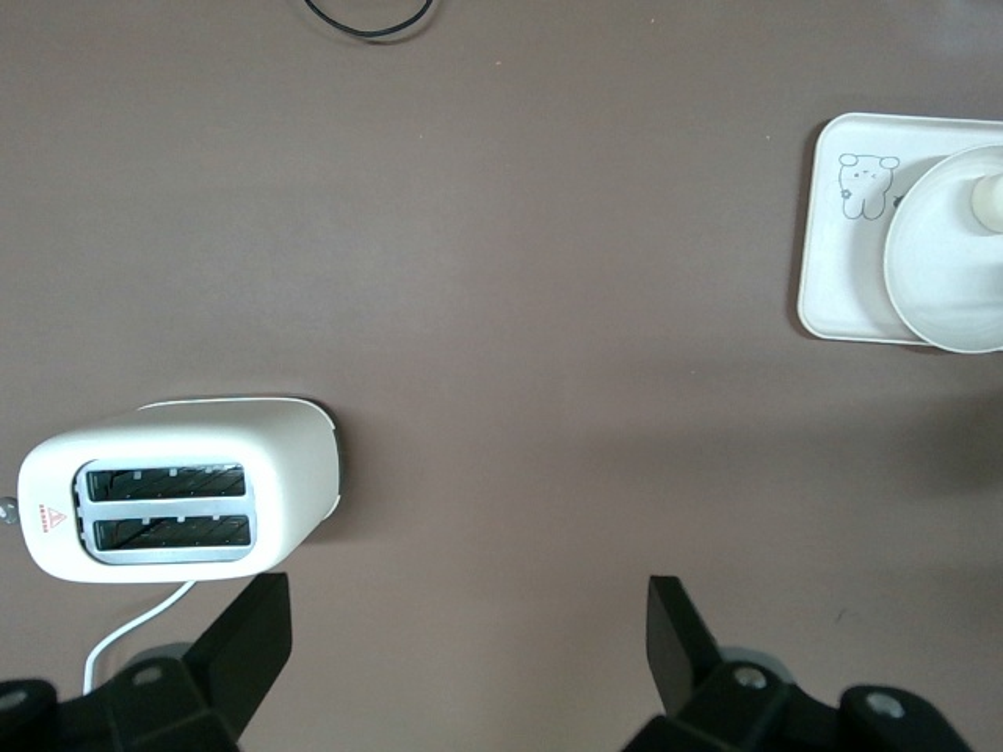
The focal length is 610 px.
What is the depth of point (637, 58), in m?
0.591
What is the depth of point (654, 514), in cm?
64.5
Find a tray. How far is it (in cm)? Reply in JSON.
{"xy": [872, 157], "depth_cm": 59.8}
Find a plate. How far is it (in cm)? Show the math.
Position in the image: (942, 257)
Opposite edges: (943, 160), (943, 348)
Size in pixels = 348 − 160 = 188 px
Real size ≈ 18.7 cm
Depth = focal length × real size ÷ size in pixels = 610 × 18.7 ÷ 188 = 60.7 cm
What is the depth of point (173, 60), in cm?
59.3
